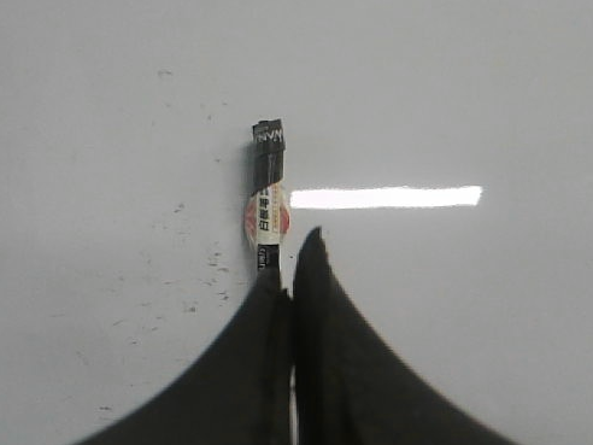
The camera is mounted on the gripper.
(1) which is nearer, the spot at pixel (367,328) or the spot at pixel (397,198)
A: the spot at pixel (397,198)
B: the spot at pixel (367,328)
Solution: B
(2) Now determine: the spot at pixel (245,152) or the spot at pixel (218,433), which is farther from the camera?
A: the spot at pixel (245,152)
B: the spot at pixel (218,433)
Solution: A
(3) distance from camera to the spot at pixel (258,358)?
A: 5.2 cm
B: 8.7 cm
Solution: B
(4) What depth does the camera see the spot at pixel (216,40) at?
A: 20.1 cm
B: 39.7 cm
Solution: B
(5) Taking 17 cm as the threshold, is the spot at pixel (400,35) beyond it from the camera?
A: Yes
B: No
Solution: A
